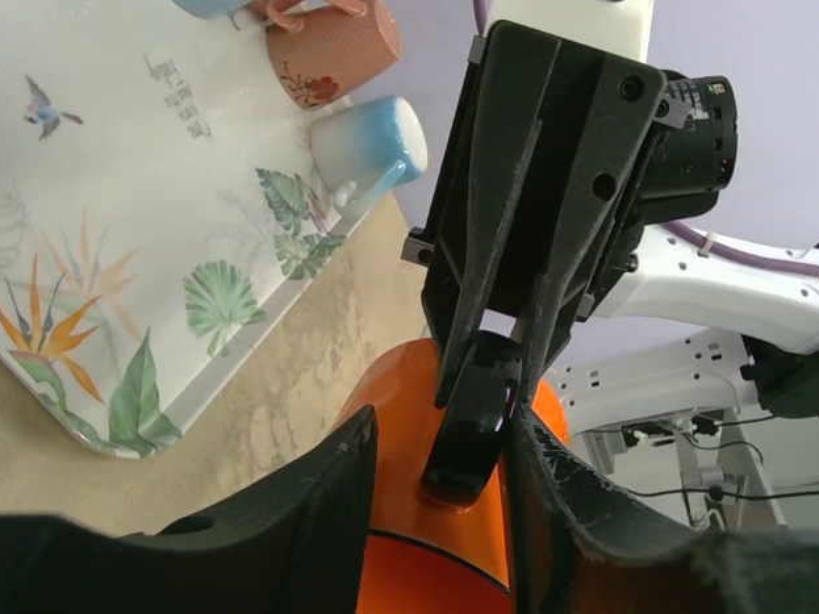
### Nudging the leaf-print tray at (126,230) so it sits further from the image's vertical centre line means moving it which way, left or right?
left

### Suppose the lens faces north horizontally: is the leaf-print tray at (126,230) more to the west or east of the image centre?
west

